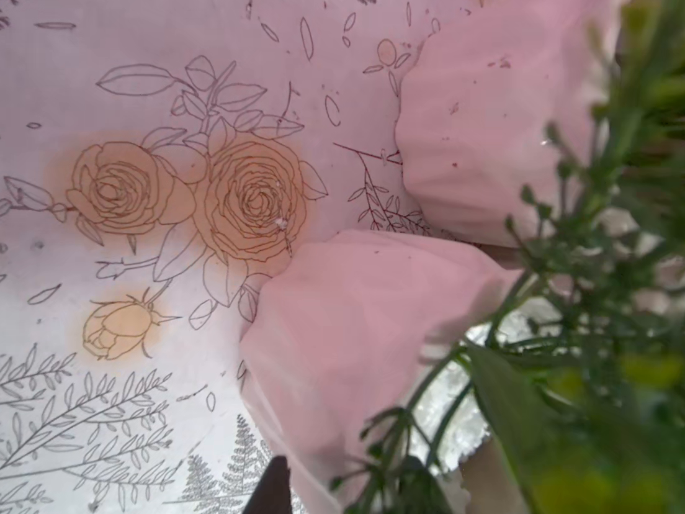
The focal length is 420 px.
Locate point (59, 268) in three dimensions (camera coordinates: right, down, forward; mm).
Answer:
(-80, 3, 120)

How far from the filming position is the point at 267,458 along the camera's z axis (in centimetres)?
16.1

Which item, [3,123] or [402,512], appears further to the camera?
[3,123]

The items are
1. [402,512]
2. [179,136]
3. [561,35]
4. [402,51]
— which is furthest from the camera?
[402,51]

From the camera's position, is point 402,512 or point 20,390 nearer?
point 402,512

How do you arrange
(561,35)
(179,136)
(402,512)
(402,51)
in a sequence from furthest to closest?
(402,51), (179,136), (561,35), (402,512)

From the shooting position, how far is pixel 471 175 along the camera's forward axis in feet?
0.449

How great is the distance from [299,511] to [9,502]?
95mm

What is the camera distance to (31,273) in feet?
0.386

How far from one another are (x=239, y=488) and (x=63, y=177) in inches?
4.52

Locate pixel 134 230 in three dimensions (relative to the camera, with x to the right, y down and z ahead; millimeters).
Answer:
(-63, -8, 128)

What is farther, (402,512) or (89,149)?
(89,149)

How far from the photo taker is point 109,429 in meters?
0.134

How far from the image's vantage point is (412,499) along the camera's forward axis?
0.266 ft

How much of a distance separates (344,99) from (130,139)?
0.074m

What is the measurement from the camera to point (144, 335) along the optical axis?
134 millimetres

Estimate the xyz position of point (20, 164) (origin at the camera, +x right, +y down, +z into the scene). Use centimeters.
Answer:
(-8.6, -2.4, 11.2)

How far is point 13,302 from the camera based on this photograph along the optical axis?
117 millimetres

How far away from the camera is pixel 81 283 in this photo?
0.405 feet

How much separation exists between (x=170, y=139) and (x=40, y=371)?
73 mm

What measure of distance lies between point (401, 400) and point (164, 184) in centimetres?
9.4

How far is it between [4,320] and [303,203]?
0.092 meters

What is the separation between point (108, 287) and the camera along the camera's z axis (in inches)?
5.00
